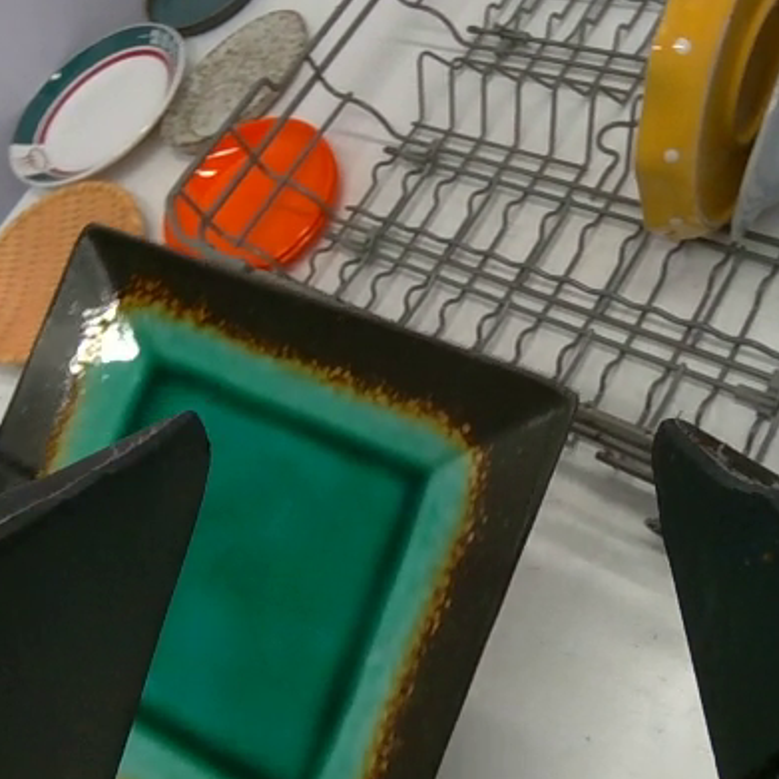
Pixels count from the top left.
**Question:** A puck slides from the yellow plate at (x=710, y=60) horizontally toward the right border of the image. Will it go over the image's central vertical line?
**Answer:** No.

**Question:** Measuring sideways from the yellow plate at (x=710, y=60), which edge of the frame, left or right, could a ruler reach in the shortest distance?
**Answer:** Right.

